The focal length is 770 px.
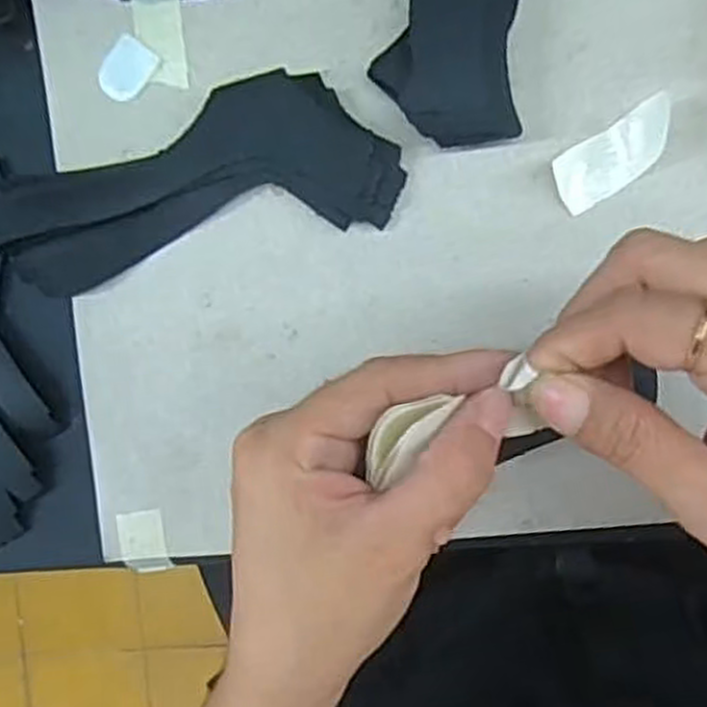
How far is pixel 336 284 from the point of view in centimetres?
36.9

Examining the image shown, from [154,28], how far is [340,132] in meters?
0.110

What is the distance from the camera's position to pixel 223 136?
364mm

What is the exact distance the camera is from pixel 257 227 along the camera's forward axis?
374 mm

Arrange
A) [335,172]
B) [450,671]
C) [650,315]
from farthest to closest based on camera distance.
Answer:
1. [450,671]
2. [335,172]
3. [650,315]

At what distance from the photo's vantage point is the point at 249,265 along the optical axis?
0.375 meters

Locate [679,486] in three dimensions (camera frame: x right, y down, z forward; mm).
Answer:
(84, 34, 196)

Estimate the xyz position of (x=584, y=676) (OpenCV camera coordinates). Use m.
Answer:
(0.116, 0.162, 0.377)

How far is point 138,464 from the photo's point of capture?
0.380m

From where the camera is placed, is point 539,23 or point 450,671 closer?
point 539,23

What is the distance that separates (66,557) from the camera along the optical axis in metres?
0.382

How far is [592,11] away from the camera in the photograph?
0.357 m

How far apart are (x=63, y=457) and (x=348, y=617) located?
22.7cm

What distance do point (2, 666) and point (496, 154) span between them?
1177 mm

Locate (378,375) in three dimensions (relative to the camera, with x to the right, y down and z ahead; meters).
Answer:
(0.007, 0.006, 0.216)

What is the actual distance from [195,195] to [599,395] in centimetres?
23.3

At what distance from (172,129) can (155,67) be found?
0.098ft

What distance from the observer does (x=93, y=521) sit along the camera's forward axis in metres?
0.383

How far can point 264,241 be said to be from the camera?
374mm

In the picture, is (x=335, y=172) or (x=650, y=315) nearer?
(x=650, y=315)

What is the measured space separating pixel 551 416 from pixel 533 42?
216mm

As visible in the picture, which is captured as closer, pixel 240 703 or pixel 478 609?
pixel 240 703

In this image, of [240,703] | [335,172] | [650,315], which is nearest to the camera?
[650,315]
